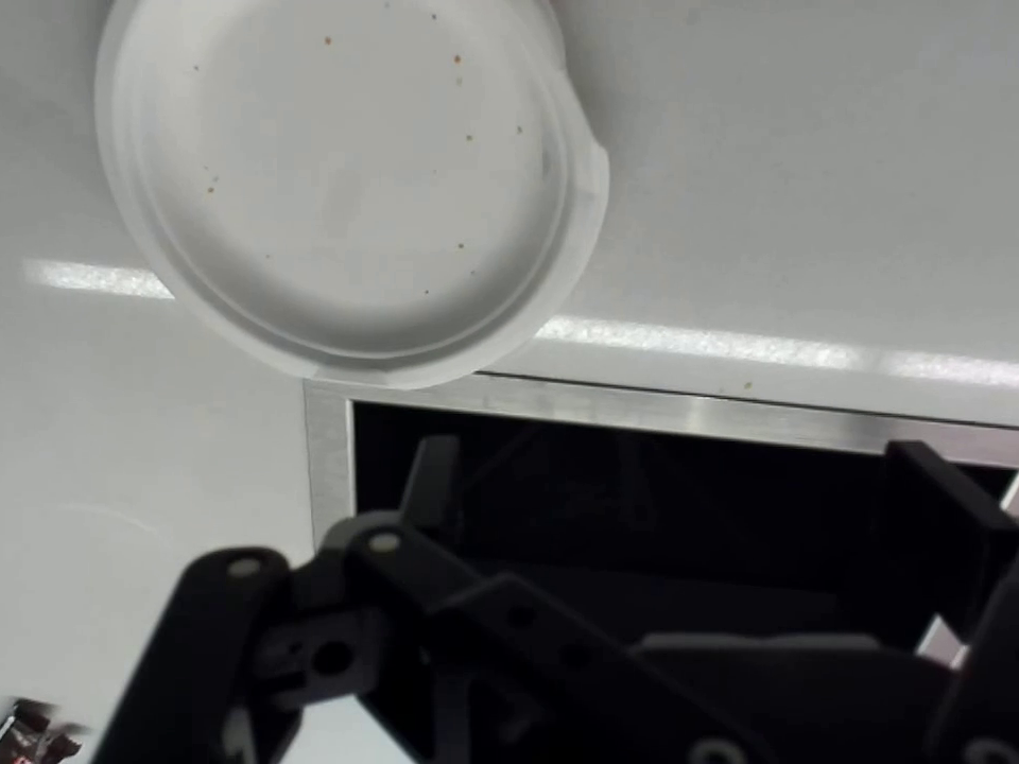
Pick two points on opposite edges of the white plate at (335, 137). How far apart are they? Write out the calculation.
True span ≈ 15.9 cm
Edge pixels: (111, 194), (608, 194)
Span in pixels = 608 - 111 = 497 px
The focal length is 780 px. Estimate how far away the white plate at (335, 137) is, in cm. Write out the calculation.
Depth = focal length × true span / span in pixels = 780 × 15.9 / 497 = 25.0 cm
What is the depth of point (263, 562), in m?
0.11
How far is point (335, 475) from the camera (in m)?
0.31
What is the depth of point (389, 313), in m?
0.27
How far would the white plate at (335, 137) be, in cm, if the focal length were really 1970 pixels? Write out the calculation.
Depth = focal length × true span / span in pixels = 1970 × 15.9 / 497 = 63.0 cm
